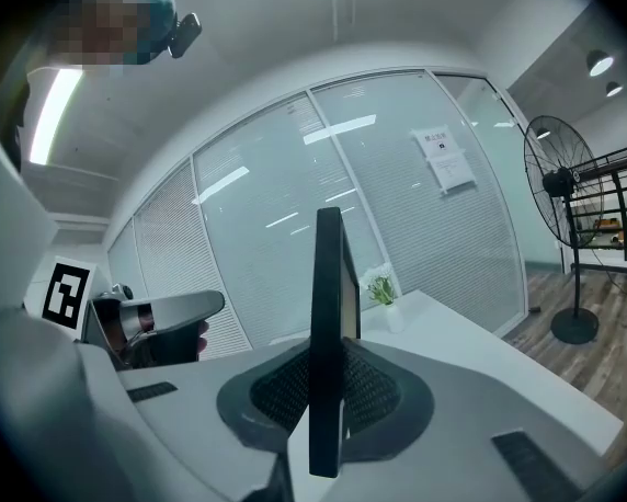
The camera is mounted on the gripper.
Please report the distance between the lens and the point at [260, 231]. (in centimetres)
Answer: ~104.1 cm.
How far back from the lens is the point at [434, 250]? (in centimetres)
Answer: ~85.9 cm.
What is the depth value of the point at [219, 254]? (in centimetres)
Answer: ~109.1 cm.
